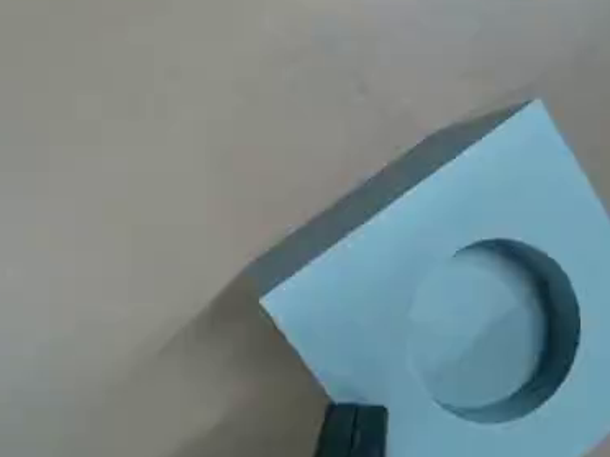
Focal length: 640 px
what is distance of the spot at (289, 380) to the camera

9.4 inches

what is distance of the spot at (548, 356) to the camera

6.9 inches

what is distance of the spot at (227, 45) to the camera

9.1 inches

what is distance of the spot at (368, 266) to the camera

6.2 inches

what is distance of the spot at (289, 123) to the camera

9.2 inches

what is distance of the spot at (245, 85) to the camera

9.1 inches

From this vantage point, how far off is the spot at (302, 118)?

9.2 inches

